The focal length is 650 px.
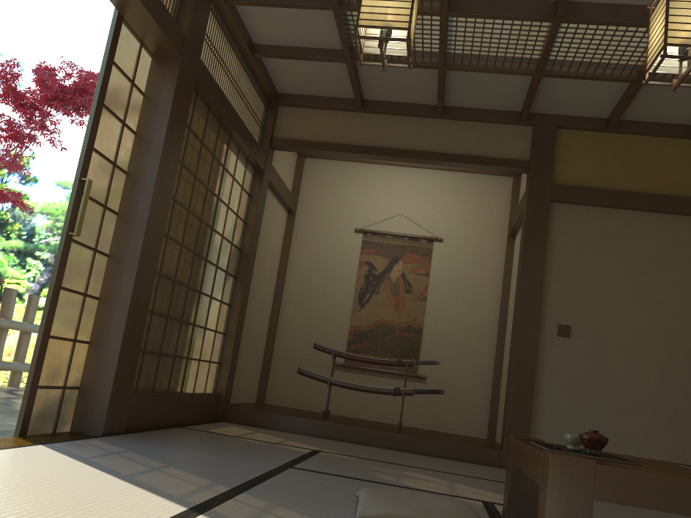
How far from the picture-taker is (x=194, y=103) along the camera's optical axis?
4366 millimetres

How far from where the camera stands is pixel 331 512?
236 cm

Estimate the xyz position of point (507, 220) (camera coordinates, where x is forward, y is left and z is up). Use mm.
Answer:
(6953, -1726, 414)

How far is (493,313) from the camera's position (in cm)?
677

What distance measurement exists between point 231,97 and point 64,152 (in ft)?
21.0

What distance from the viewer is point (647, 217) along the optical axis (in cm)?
544

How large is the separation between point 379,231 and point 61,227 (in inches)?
230

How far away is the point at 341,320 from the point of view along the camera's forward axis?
6949 millimetres

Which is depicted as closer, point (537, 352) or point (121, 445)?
point (121, 445)

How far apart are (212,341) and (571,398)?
9.60 feet

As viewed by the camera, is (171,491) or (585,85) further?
(585,85)

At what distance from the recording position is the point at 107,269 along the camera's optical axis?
3.66 m

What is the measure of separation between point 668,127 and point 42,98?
6.39m

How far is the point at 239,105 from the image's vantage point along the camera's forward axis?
5263mm

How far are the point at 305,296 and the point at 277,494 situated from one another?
4534 mm

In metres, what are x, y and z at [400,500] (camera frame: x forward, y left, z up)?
(2.36, -0.20, -0.87)

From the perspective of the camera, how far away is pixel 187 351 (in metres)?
4.79

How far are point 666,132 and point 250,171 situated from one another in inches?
140

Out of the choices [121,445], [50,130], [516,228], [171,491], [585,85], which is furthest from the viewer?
[50,130]

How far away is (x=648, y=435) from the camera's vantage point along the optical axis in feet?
16.7

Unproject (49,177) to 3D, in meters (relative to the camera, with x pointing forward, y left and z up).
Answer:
(10.14, 4.66, 1.28)

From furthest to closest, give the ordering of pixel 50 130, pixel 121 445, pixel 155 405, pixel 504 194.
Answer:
pixel 50 130 → pixel 504 194 → pixel 155 405 → pixel 121 445

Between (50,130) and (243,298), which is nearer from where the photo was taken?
(243,298)
